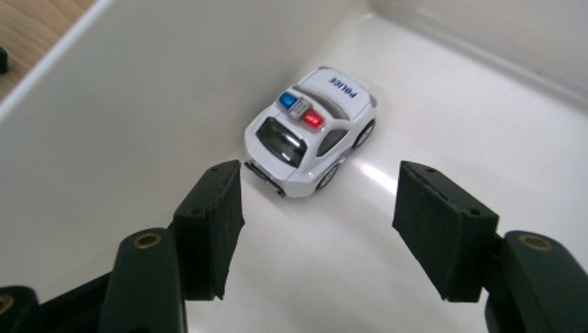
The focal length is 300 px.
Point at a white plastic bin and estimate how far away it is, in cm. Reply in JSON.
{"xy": [131, 108], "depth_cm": 9.7}
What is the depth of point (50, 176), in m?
0.087
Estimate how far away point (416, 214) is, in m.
0.086
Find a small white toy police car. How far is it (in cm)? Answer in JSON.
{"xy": [309, 129], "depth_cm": 11.7}
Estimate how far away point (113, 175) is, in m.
0.105
